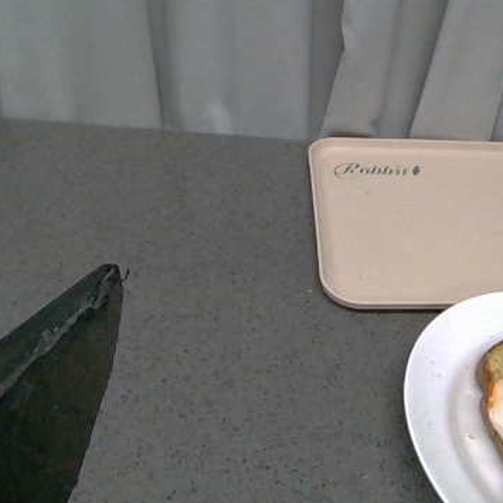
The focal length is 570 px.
(1) Is 200 millimeters more than the distance from the fingertips to the plate at pixel 449,377?
Solution: No.
